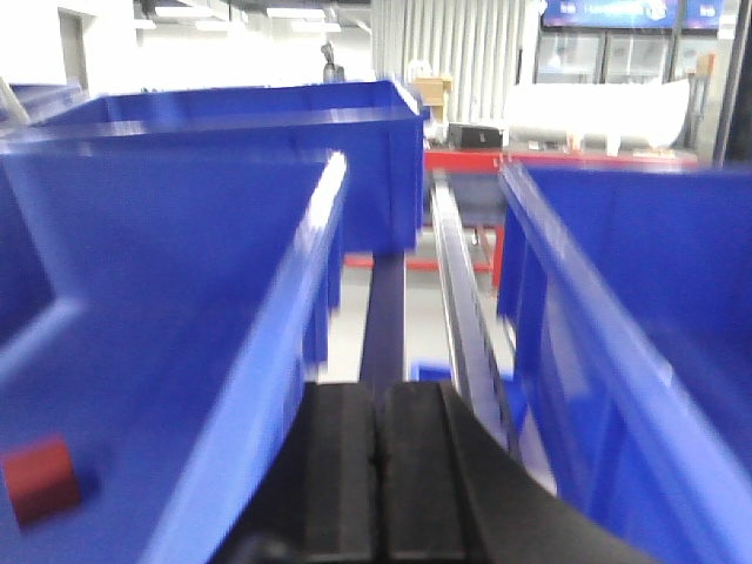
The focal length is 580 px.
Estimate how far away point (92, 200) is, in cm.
57.2
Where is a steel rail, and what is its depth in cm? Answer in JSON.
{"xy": [463, 307], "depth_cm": 67.0}
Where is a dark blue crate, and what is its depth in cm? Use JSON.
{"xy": [153, 295], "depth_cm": 60.7}
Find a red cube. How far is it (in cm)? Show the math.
Position in the image: (39, 479)
Endpoints: (30, 447), (52, 515)
Size in the image = √((52 - 30)² + (515 - 447)²) = 71 px
Physical size ≈ 4.5 cm
Distance = focal length × physical size / size in the image = 580 × 4.5 / 71 = 36.8 cm
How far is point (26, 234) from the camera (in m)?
0.582
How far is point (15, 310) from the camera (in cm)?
57.9
